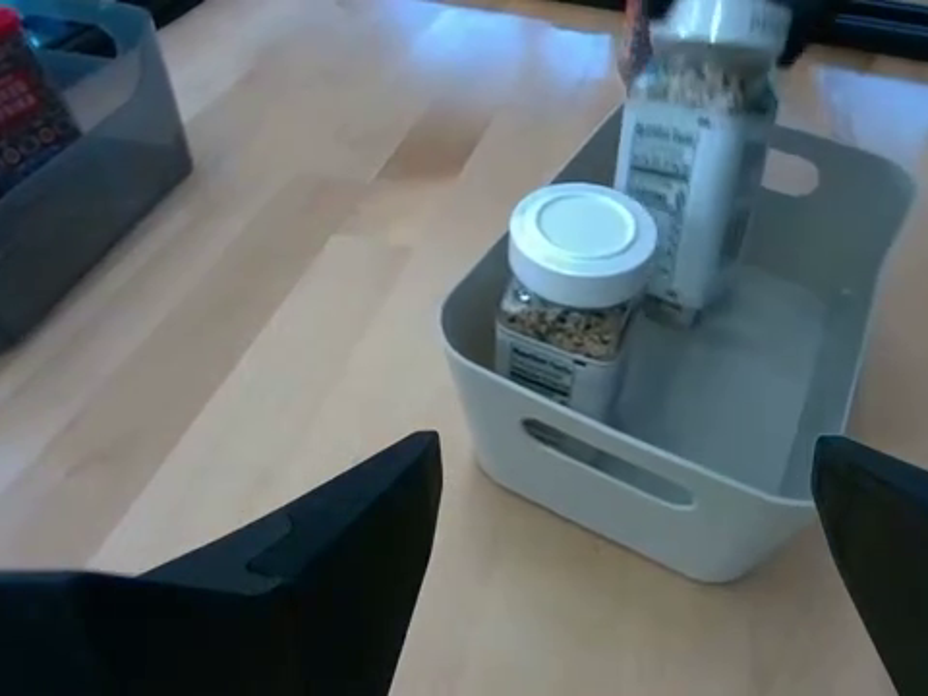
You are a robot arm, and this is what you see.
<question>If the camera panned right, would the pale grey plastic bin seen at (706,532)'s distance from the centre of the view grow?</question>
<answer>No</answer>
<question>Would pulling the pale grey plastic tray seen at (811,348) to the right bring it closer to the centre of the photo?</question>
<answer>No</answer>
